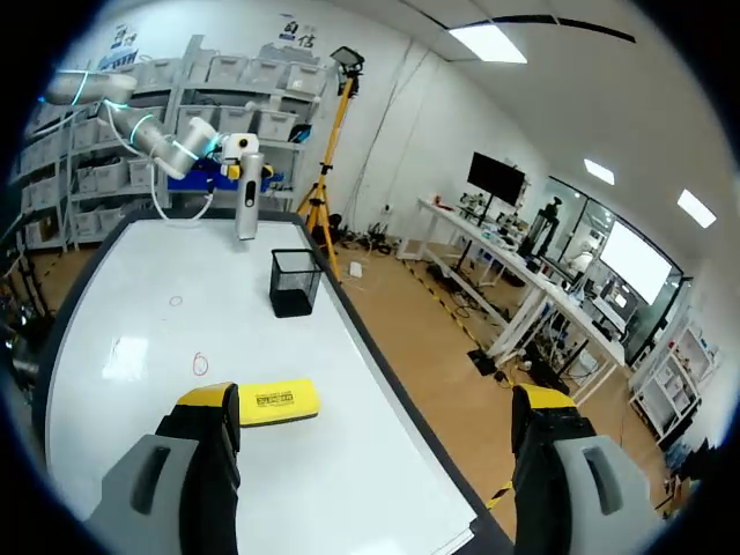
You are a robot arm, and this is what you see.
* **pixel [475, 105] vs pixel [221, 391] nearer:** pixel [221, 391]
* **lens-to-pixel [488, 419] distance:** 1.2 metres
* **pixel [289, 442] range from camera:** 0.2 metres
* **distance camera to pixel [493, 104]:** 2.7 metres
* **pixel [474, 261] depth (from camera):** 3.6 metres
* **distance from camera to pixel [466, 213]:** 2.8 metres
